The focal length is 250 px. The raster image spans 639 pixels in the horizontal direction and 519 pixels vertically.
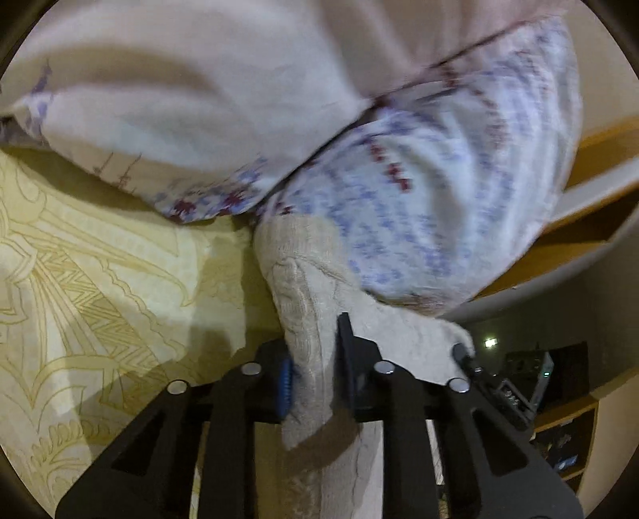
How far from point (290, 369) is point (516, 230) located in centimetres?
25.7

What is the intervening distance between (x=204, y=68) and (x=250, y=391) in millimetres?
108

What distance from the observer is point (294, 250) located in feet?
0.40

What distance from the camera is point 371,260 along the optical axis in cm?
16.7

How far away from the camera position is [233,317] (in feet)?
0.45

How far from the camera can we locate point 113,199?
0.307 feet

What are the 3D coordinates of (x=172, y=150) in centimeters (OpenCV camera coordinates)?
(-5.6, -4.2, 7.5)

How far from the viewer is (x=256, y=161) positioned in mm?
105

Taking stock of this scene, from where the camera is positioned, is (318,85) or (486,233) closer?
(318,85)

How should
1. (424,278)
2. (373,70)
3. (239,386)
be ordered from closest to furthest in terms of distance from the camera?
(239,386) → (373,70) → (424,278)

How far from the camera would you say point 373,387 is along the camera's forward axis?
7.4cm

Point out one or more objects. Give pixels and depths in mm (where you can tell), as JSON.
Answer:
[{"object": "pillows", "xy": [419, 179], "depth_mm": 132}, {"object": "bed", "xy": [100, 279]}, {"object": "knit garment", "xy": [307, 287], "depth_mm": 112}]

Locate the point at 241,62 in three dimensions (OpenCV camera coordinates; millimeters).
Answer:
(-27, -68, 62)

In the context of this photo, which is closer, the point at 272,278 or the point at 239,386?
the point at 239,386

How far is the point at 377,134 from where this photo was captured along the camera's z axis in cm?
13.0

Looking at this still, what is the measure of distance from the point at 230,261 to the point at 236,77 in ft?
0.36

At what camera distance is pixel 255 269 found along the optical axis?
0.16m

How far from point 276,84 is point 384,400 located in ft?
0.39
